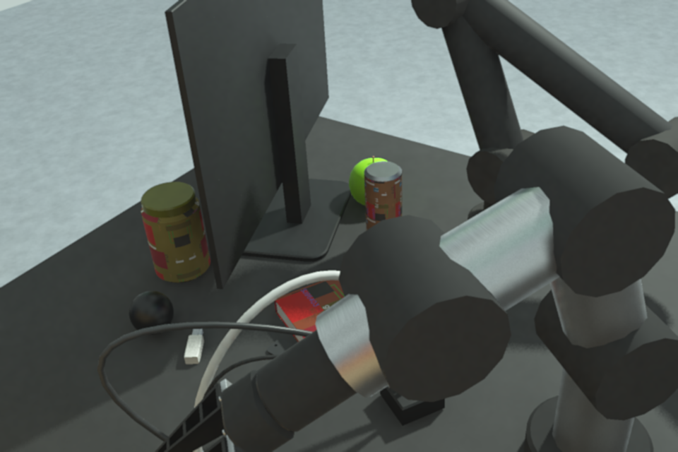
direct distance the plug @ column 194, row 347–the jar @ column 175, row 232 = 6.6 inches
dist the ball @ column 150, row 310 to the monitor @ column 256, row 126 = 10.8 inches
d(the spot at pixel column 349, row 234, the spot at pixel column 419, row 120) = 96.2 inches
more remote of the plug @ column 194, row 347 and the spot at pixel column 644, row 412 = the plug @ column 194, row 347
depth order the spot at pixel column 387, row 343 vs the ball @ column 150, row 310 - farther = the ball @ column 150, row 310
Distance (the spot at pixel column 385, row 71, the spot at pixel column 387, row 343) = 143.1 inches
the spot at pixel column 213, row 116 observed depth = 32.9 inches
